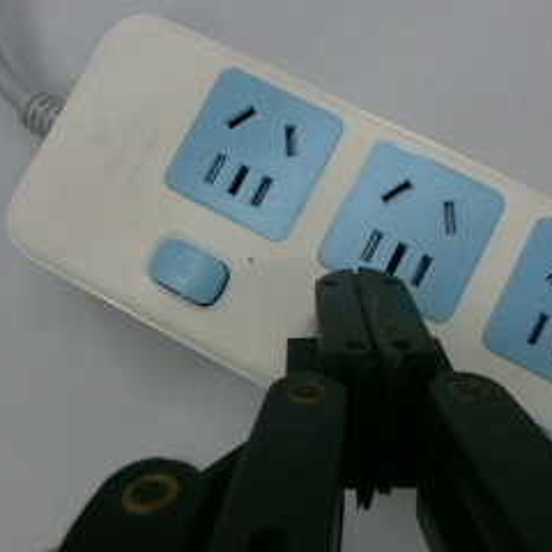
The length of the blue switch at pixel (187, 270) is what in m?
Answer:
0.018
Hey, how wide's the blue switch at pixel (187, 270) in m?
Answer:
0.011
